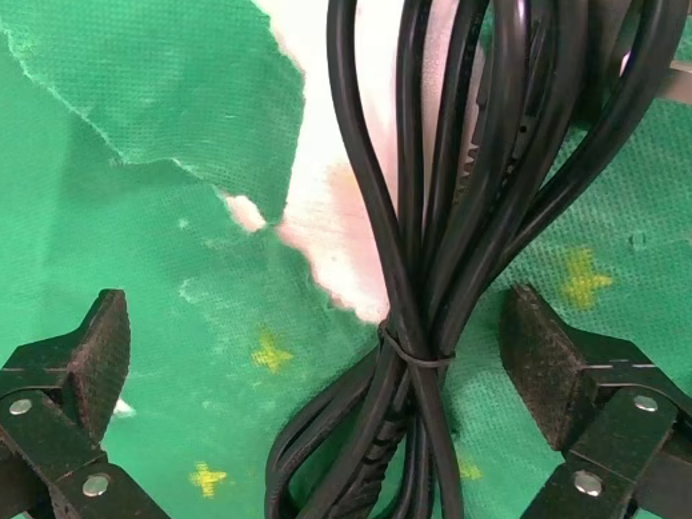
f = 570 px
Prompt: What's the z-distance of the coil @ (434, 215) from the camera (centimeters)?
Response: 12.7

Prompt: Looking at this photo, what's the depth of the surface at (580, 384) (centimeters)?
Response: 12.2

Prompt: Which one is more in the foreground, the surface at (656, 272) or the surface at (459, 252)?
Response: surface at (459, 252)

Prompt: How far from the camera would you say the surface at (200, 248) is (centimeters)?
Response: 16.0

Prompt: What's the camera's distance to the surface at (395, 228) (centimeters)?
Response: 12.5

